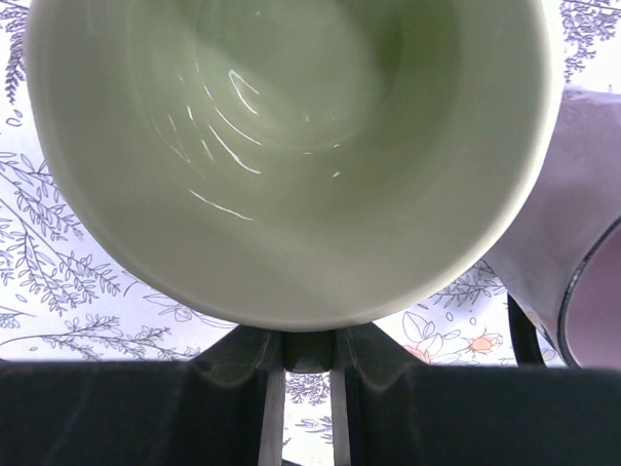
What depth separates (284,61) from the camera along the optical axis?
0.444 feet

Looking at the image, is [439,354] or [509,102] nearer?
[509,102]

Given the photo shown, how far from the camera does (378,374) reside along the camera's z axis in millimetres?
69

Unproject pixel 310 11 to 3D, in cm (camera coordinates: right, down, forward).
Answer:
(0.0, -7.1, 13.0)

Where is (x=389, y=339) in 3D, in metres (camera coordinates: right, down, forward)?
(0.018, 0.025, 0.092)

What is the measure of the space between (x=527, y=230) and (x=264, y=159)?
3.60 inches

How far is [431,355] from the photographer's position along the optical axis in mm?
240

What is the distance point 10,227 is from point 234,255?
13.7cm

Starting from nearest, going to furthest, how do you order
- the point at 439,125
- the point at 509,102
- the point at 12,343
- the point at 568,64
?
the point at 509,102
the point at 439,125
the point at 568,64
the point at 12,343

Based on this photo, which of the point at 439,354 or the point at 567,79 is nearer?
the point at 567,79

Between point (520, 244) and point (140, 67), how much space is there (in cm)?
12.7

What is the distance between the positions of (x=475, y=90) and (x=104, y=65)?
0.267ft

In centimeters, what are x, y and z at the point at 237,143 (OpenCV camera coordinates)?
(-2.4, -3.0, 13.5)

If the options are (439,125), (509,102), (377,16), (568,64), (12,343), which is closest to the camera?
(509,102)

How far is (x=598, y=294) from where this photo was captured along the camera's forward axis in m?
0.169

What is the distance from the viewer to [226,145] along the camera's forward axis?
0.131 metres

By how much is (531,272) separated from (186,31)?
13.1cm

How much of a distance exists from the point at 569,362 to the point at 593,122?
8.0 cm

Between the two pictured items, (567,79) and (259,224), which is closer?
(259,224)

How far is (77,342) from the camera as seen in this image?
0.213 m

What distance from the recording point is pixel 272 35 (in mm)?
132

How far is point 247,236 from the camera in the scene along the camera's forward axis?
11.1cm

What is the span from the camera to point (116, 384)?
0.109 ft
